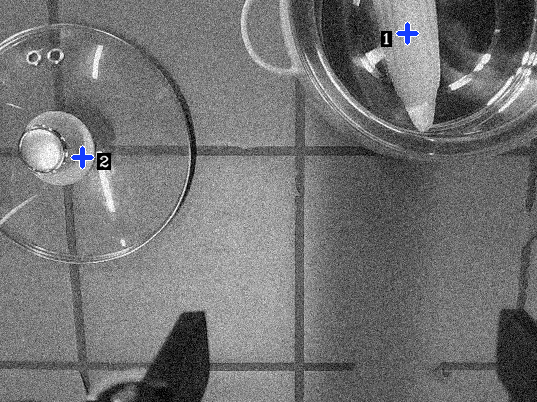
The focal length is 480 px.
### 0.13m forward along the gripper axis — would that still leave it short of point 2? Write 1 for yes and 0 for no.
1

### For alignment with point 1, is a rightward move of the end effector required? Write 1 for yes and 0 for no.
1

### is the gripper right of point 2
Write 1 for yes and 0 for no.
1

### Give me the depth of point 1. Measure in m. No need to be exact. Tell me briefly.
About 0.38m from the camera.

